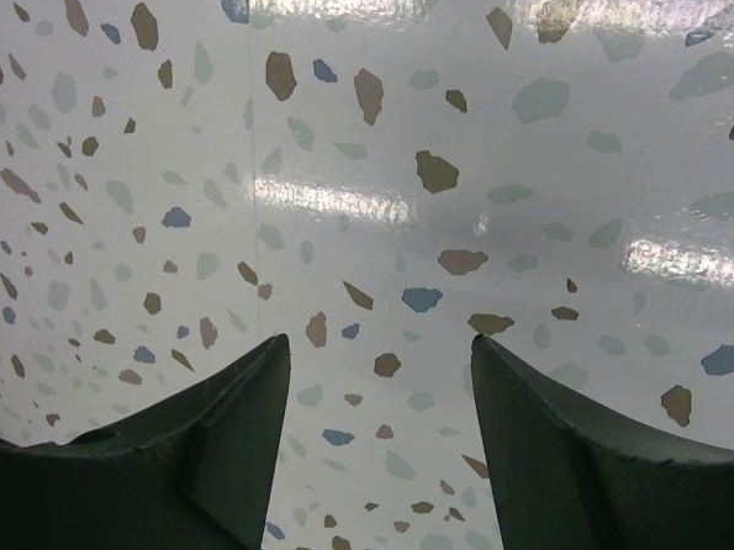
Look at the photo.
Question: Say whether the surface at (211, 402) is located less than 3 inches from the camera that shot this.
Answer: No

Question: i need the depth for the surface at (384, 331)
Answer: Depth: 9.1 inches.

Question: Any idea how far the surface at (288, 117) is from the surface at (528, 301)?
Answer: Around 5.1 inches.

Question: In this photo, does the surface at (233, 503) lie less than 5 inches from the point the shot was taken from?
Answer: Yes

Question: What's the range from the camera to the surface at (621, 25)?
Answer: 6.1 inches, roughly.

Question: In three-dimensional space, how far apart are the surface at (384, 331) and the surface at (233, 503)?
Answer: Roughly 5.7 inches.

